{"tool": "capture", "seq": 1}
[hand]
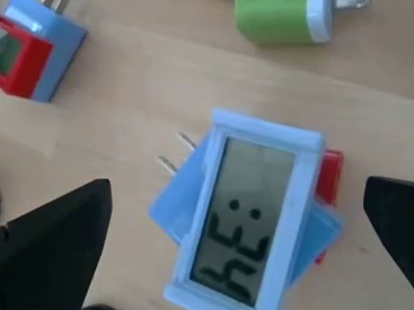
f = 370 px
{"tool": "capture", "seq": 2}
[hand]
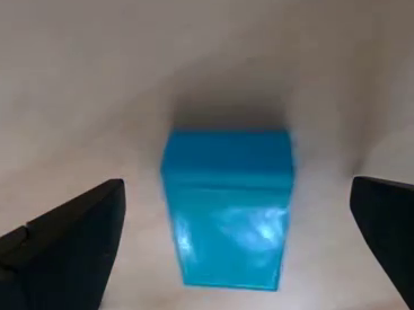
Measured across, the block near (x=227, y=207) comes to 0.03 m.
